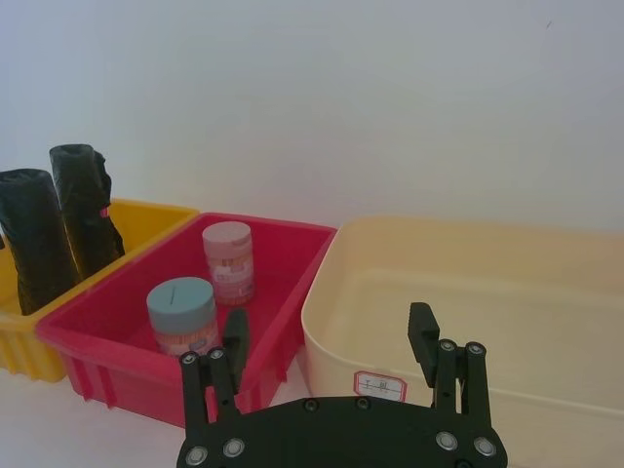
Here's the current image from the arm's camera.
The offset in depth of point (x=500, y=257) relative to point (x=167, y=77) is -3.6in.
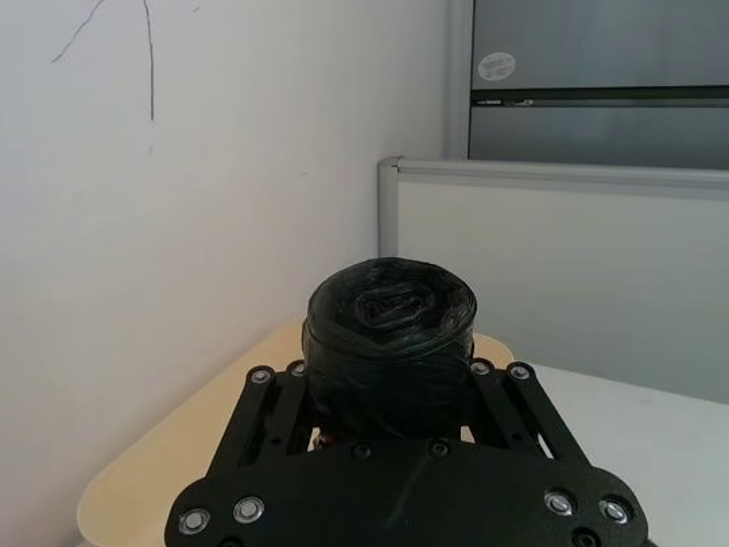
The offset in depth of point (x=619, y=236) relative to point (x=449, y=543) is 21.6in.
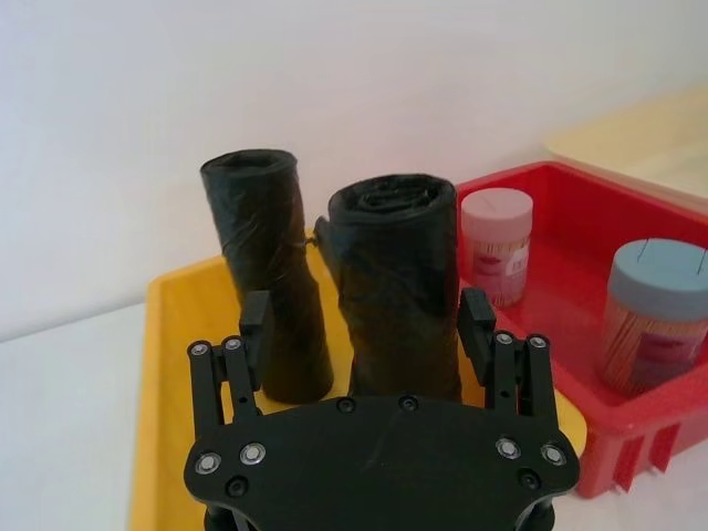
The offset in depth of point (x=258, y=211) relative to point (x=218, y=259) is -4.8in.
